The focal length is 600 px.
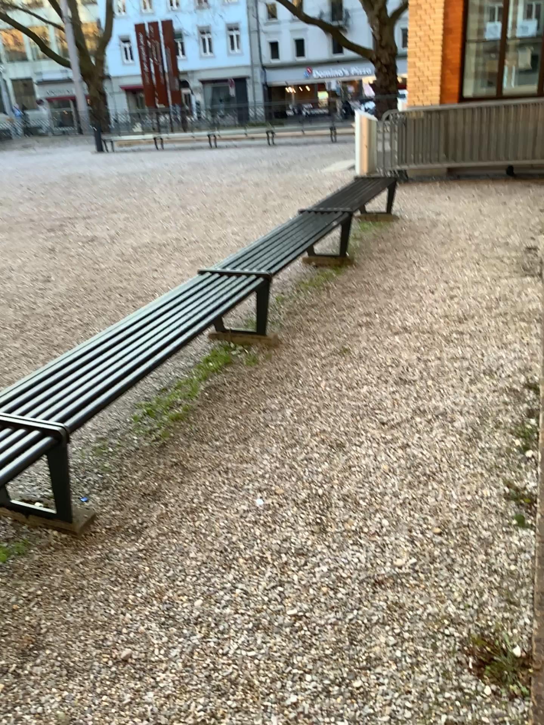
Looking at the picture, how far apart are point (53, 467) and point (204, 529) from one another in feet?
2.07

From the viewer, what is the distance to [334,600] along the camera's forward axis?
77.9 inches

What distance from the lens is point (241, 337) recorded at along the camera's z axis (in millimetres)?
4188

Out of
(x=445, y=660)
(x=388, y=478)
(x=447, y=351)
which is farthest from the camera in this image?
(x=447, y=351)

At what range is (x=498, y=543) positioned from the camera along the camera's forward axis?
218 centimetres

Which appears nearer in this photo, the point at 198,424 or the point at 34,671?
the point at 34,671

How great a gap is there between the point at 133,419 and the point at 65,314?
74.9 inches

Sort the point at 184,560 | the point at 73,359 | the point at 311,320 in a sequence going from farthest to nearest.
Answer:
1. the point at 311,320
2. the point at 73,359
3. the point at 184,560

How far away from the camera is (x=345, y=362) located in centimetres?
365

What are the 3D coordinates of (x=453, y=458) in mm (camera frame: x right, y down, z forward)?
(812, 464, 2660)

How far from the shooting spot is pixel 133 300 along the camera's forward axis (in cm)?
487

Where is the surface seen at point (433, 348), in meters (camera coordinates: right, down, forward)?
(1.02, -0.04, 3.73)

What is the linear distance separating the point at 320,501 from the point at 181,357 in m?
1.76

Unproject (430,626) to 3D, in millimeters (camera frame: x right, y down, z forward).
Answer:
(500, 849, 1872)

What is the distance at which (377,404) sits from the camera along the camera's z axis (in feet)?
10.3

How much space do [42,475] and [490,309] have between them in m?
3.15

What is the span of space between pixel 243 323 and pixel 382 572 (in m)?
2.66

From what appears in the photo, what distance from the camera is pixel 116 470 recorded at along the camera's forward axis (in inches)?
110

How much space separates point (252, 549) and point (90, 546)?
64 centimetres

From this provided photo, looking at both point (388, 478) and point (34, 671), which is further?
point (388, 478)

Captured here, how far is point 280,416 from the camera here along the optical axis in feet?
10.3

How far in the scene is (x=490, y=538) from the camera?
2.20 metres

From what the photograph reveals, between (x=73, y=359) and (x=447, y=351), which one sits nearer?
(x=73, y=359)
